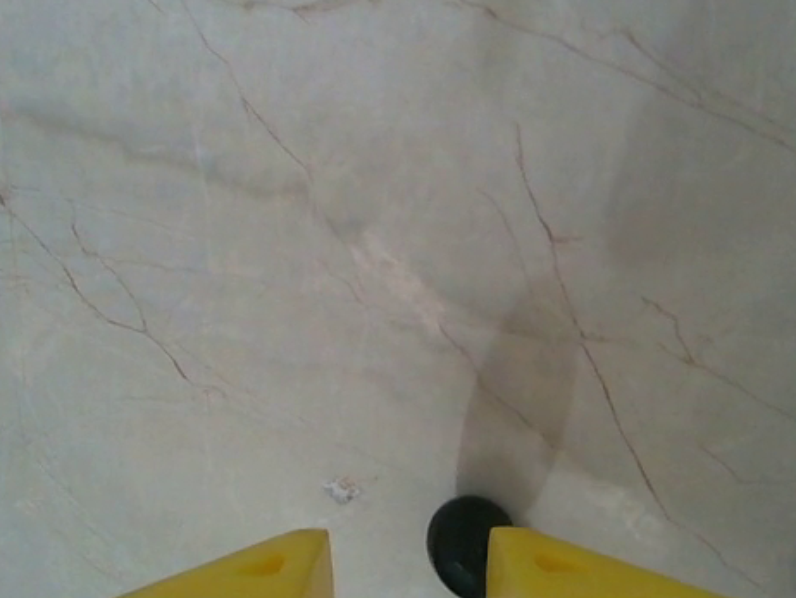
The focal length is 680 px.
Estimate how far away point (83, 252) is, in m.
0.130
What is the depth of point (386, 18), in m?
0.092
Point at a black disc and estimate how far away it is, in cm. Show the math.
Pixel: (460, 526)
Edge pixels: (448, 588), (479, 497)
Span in the image = √((479 - 448)² + (588 - 497)²) = 96 px
Physical span ≈ 1.5 cm
Depth = focal length · physical span / span in the image = 680 · 1.5 / 96 = 10.6 cm
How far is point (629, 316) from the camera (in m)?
0.092
